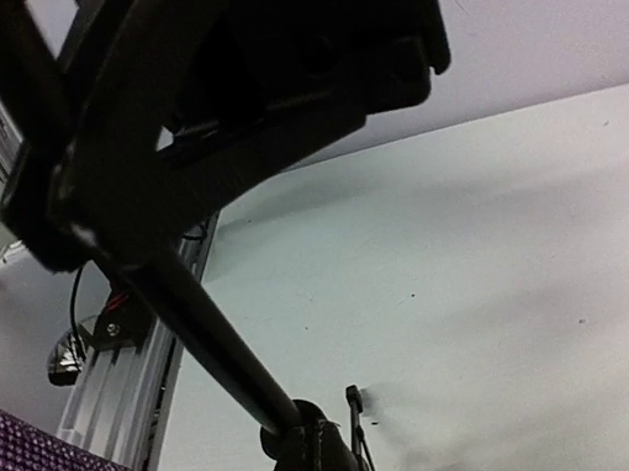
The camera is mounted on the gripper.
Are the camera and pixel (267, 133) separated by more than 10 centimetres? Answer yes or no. no
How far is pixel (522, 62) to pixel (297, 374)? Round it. 48 centimetres
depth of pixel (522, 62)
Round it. 49 centimetres
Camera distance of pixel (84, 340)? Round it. 41 centimetres
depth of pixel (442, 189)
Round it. 44 centimetres
